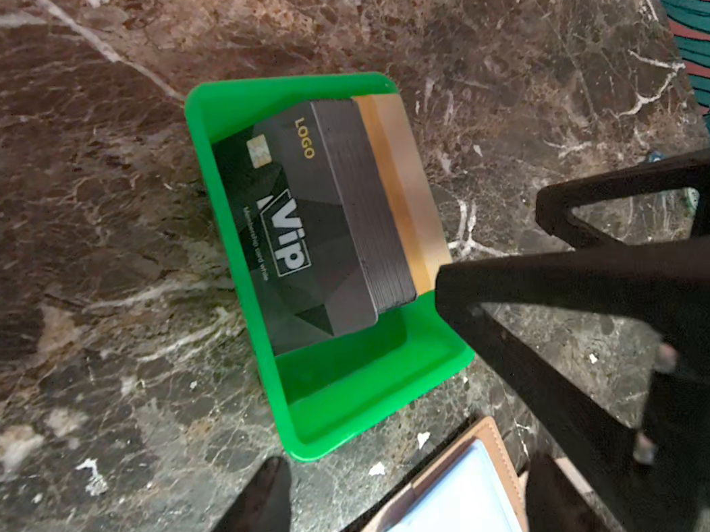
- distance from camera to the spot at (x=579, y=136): 33.6 cm.
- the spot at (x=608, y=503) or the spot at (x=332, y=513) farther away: The spot at (x=332, y=513).
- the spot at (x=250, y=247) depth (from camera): 19.1 cm.
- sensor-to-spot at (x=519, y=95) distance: 30.9 cm.
